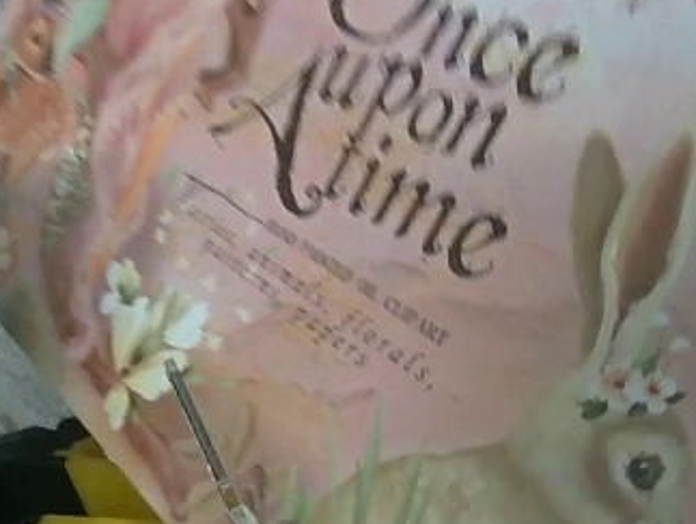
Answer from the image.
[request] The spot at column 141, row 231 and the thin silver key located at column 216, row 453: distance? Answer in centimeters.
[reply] My estimate is 5.4 centimeters.
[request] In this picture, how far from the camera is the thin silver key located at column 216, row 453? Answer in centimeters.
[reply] Estimated at 15.1 centimeters.
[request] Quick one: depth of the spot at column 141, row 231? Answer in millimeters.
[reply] I'd say 179 millimeters.
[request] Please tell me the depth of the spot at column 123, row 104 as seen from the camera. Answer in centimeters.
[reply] The spot at column 123, row 104 sits about 19.3 centimeters away.
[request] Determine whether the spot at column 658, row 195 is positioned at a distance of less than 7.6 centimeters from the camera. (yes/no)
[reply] no
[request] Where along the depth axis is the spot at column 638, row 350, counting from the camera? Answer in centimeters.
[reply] Maybe 11.2 centimeters.
